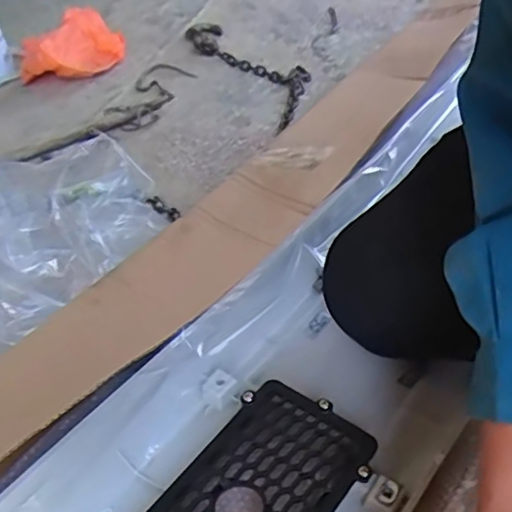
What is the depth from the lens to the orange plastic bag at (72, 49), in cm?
117.2
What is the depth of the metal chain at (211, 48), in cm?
111.1
